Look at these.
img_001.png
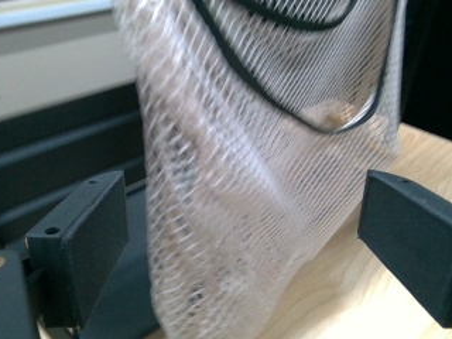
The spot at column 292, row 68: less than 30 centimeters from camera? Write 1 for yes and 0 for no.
1
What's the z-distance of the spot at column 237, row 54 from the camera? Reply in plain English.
Looks like 16 centimeters.
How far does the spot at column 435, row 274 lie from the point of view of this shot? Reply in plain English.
Around 7 centimeters.
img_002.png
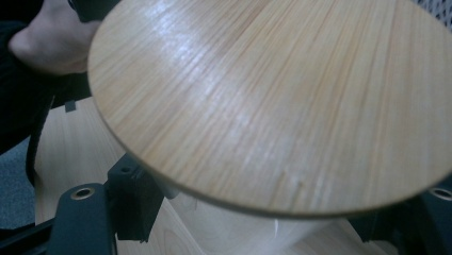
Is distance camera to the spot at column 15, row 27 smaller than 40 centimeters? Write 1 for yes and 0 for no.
1
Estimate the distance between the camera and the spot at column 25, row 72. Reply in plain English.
Looks like 21 centimeters.
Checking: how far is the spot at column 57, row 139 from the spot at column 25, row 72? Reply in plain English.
27 centimeters
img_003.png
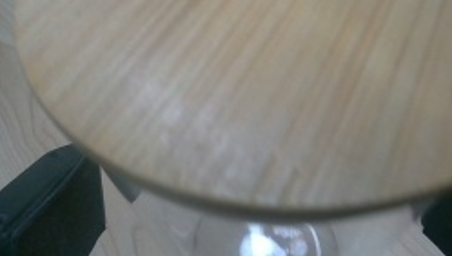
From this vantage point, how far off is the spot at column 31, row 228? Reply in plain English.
Somewhere near 6 centimeters.
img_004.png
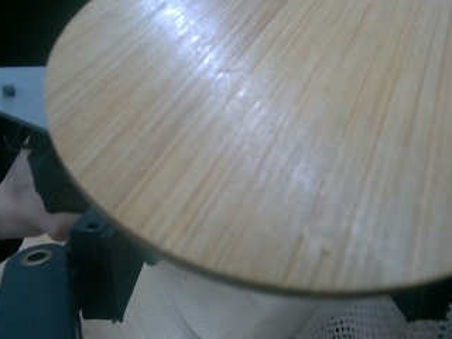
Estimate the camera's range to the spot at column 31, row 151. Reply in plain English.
That's 17 centimeters.
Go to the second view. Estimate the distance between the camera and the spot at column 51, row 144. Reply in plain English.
Estimated at 42 centimeters.
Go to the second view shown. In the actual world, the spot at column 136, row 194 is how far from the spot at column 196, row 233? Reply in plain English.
Roughly 22 centimeters in a straight line.
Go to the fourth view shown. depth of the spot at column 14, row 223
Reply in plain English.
It's about 21 centimeters away.
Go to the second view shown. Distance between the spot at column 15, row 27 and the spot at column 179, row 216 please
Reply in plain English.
Looks like 25 centimeters.
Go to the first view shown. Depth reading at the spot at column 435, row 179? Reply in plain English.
About 43 centimeters.
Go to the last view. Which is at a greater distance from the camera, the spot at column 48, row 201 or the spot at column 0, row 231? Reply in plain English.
That's the spot at column 0, row 231.
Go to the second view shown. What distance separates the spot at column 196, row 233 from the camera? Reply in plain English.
27 centimeters or so.
